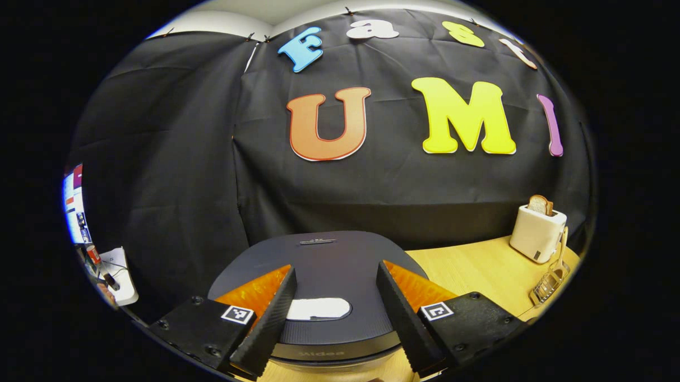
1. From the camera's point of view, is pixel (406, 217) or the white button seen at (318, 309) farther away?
Pixel (406, 217) is deeper.
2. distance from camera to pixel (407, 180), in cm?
Somewhere near 48.7 centimeters.
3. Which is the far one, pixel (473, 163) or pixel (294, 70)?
Pixel (294, 70) is further away.
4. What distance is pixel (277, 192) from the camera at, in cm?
61.3 centimeters from the camera.
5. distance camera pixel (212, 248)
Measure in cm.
The camera is 55.6 centimeters from pixel (212, 248).
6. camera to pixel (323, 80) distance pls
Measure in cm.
Approximately 54.8 centimeters.
